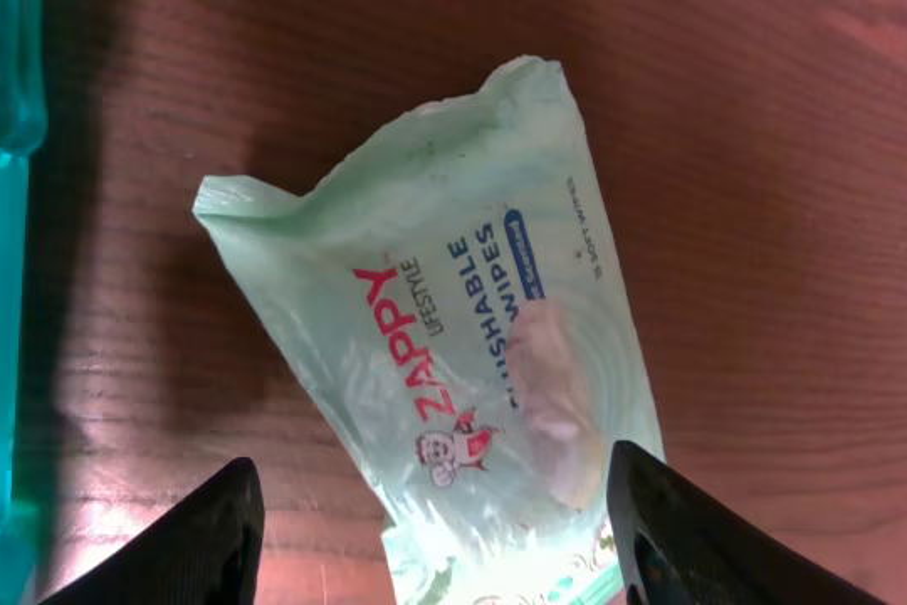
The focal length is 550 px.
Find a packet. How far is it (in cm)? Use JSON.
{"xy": [430, 279], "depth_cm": 9.9}
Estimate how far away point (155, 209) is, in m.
0.10
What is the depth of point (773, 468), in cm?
18.5
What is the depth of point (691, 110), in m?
0.15
